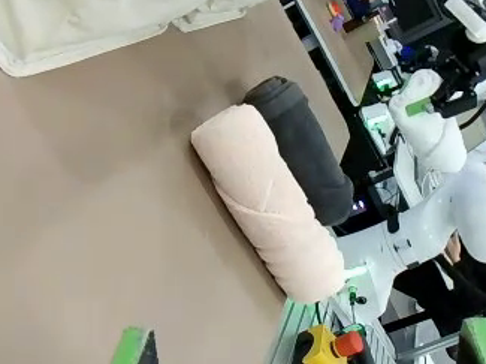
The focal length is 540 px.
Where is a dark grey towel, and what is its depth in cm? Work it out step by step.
Location: (277, 96)
Opposite edges: (264, 80), (347, 216)
Apparent span = √((347 - 264)² + (216 - 80)²) = 159 px
Physical span ≈ 20.6 cm
Depth = focal length · physical span / apparent span = 540 · 20.6 / 159 = 70.0 cm
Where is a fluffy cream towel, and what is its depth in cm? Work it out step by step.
Location: (257, 186)
Opposite edges: (217, 114), (324, 298)
Apparent span = √((324 - 217)² + (298 - 114)²) = 213 px
Physical span ≈ 21.6 cm
Depth = focal length · physical span / apparent span = 540 · 21.6 / 213 = 54.8 cm
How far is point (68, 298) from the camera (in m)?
0.308
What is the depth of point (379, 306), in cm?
109.3
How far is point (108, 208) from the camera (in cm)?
37.9
